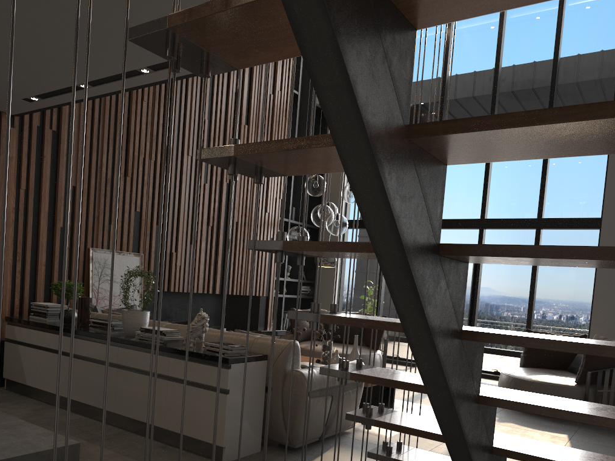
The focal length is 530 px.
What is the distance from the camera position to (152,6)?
3116mm

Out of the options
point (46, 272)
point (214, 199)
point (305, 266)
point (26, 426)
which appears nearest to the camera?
point (26, 426)

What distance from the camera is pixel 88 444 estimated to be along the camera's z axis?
3.12m

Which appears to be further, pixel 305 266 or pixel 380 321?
pixel 305 266

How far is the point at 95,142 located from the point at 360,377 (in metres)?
5.14

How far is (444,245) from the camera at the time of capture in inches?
52.2

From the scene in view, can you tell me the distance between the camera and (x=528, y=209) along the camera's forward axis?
27.5 feet

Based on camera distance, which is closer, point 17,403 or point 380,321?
point 380,321

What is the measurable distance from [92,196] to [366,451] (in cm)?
488

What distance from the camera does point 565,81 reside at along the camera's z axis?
838 cm

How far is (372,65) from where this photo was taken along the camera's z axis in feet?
3.37

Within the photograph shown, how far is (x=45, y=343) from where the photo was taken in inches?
179

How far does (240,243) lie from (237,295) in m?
0.91

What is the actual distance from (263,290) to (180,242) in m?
1.92

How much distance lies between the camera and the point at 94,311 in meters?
5.19

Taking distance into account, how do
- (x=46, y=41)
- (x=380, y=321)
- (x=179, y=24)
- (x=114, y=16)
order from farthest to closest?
1. (x=46, y=41)
2. (x=114, y=16)
3. (x=380, y=321)
4. (x=179, y=24)

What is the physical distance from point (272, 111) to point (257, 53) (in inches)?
298

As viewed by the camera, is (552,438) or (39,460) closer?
(39,460)

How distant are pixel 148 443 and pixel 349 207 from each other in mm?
7137

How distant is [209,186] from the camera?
24.9 feet

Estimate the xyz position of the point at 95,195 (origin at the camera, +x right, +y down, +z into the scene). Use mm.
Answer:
(-2391, -385, 6124)

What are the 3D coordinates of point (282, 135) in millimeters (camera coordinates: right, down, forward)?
(-402, -1503, 8960)

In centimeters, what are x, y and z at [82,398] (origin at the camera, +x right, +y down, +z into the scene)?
(-184, 137, 418)
